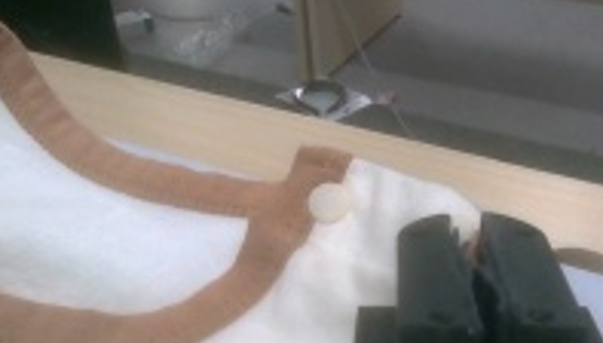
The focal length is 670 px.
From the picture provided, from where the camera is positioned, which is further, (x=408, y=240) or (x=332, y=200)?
(x=332, y=200)

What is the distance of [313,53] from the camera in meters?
1.863

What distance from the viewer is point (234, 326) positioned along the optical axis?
117 mm

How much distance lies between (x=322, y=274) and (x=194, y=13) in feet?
7.622

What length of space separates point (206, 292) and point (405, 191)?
0.137ft

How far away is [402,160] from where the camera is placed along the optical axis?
39.6 centimetres

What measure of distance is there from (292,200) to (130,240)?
37mm

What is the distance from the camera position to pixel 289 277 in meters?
0.122

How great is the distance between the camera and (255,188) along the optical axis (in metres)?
0.151

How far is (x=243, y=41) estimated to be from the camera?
7.025 ft

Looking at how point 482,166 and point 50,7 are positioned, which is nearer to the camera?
point 482,166

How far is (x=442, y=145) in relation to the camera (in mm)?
1594

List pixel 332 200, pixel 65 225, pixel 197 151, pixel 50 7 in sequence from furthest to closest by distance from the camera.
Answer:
pixel 50 7, pixel 197 151, pixel 65 225, pixel 332 200

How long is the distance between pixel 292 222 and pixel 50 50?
1.339 m

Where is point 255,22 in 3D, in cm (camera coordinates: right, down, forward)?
(-13.7, -47.7, 225.7)

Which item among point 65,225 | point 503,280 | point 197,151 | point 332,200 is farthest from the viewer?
point 197,151

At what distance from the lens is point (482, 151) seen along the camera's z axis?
1555 mm

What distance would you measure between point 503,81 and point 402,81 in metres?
0.284

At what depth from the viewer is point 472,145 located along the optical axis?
158.4cm

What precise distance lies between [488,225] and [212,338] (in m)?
0.051

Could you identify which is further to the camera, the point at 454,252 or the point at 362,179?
the point at 362,179

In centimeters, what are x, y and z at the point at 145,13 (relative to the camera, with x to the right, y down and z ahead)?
(-49.5, -50.9, 233.1)

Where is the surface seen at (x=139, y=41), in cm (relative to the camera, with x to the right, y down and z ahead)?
(-48.7, -39.6, 219.7)
